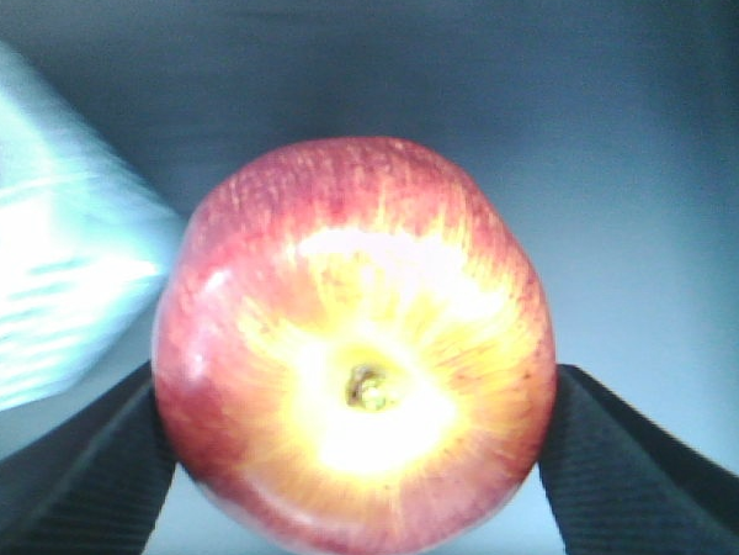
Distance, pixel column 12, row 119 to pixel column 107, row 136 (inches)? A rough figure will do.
7 in
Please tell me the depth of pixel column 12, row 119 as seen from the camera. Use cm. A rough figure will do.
26 cm
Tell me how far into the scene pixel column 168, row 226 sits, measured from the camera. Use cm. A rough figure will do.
40 cm
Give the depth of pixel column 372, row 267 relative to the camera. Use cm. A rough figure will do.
10 cm
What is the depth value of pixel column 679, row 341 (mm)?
334 mm
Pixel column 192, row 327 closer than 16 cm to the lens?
Yes
